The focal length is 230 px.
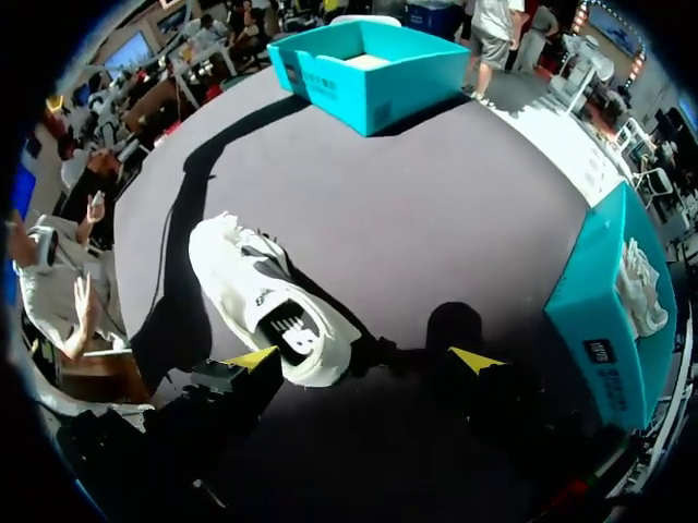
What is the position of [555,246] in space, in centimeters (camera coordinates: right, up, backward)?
(33.4, 3.7, -29.8)

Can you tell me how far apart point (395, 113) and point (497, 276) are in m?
0.330

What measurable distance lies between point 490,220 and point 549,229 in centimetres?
13.3

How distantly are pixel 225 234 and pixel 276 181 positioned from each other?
149 millimetres

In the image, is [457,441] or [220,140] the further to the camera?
[220,140]

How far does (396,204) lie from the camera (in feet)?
1.066

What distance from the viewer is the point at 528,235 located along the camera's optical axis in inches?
12.00

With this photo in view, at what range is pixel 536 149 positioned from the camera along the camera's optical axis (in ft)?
1.196

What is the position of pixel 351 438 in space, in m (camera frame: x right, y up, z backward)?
(-0.016, -0.217, -0.234)

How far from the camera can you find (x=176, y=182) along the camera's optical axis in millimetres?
373

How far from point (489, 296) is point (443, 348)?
0.313 ft

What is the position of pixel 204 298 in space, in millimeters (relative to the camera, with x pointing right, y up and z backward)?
(-248, -47, -293)

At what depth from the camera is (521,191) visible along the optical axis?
1.082 feet

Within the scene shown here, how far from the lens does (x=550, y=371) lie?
0.241m

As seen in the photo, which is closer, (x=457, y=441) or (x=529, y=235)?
(x=457, y=441)

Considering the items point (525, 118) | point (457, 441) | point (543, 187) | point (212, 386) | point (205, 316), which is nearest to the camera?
point (212, 386)

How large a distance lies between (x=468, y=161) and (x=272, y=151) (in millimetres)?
361

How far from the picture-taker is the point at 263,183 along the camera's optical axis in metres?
0.348

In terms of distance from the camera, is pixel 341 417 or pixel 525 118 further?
pixel 525 118

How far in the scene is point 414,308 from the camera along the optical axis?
0.281 metres

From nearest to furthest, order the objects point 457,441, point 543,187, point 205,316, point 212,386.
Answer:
point 212,386 < point 457,441 < point 205,316 < point 543,187

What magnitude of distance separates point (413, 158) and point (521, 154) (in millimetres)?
256

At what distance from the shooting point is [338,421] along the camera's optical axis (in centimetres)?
24.2
